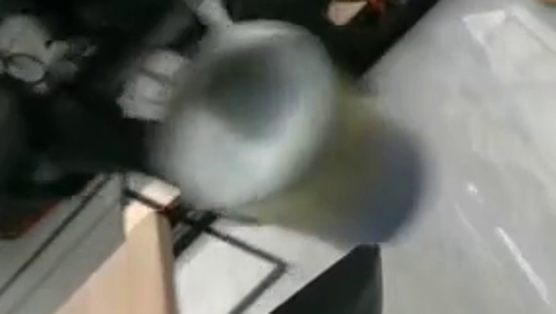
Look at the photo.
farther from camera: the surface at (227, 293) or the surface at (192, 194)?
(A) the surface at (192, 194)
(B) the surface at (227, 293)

B

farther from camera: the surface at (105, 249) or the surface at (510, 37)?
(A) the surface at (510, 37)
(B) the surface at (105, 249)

B

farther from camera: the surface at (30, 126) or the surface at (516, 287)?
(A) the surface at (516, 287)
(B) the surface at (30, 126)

A

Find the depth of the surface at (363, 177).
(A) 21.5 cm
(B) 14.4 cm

A

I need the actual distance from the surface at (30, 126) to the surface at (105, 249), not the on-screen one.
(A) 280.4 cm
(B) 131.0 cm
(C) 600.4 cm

A

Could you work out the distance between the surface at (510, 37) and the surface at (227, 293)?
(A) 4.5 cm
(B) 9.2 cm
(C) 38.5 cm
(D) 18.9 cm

C

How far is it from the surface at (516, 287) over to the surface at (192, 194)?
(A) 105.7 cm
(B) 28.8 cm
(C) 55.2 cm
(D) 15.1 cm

B

